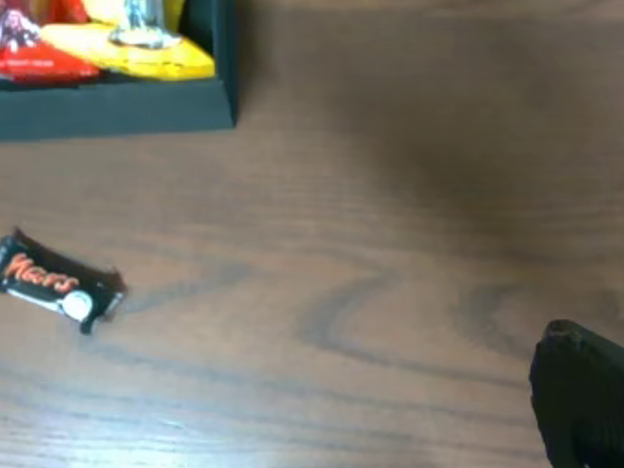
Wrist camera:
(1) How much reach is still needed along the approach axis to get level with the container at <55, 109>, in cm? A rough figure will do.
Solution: 26 centimeters more.
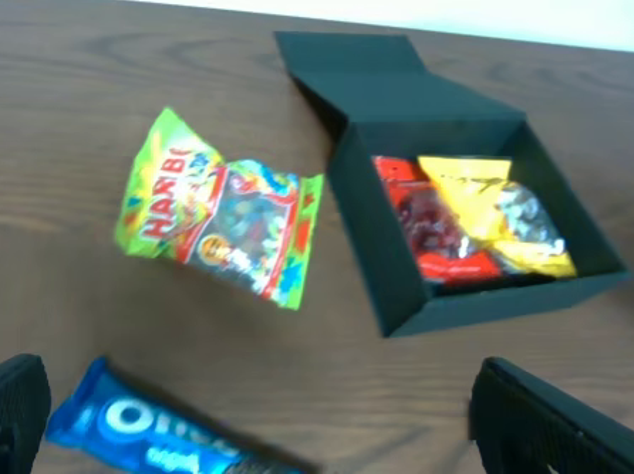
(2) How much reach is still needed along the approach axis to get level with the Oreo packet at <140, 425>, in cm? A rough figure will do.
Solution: 13 centimeters more.
